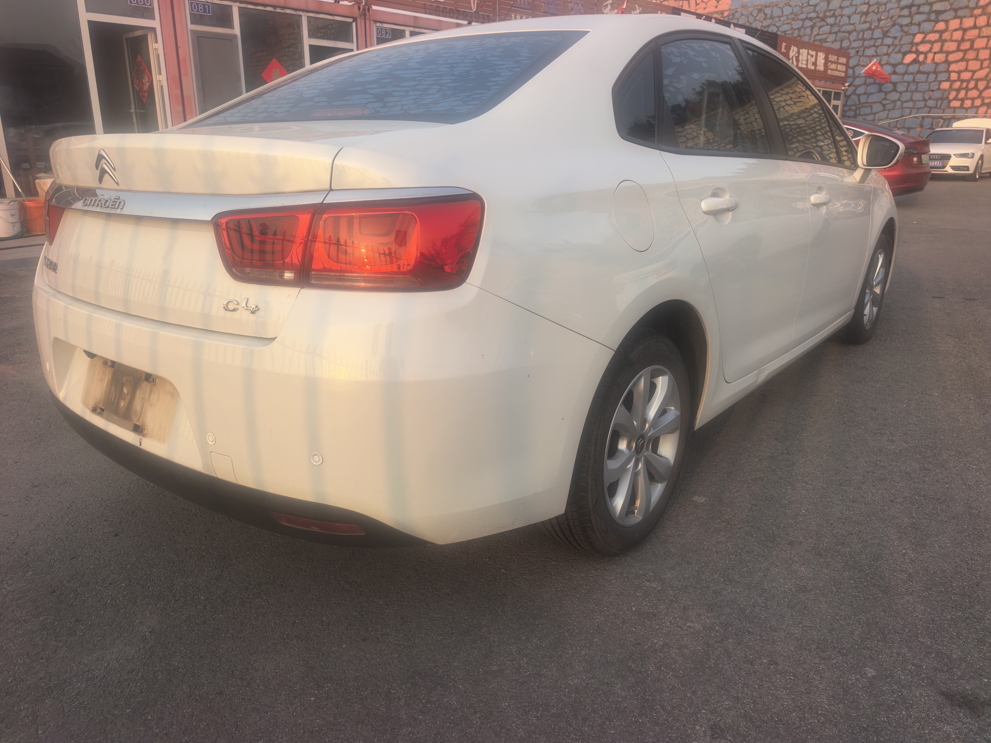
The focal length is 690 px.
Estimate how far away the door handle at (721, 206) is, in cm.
193.6
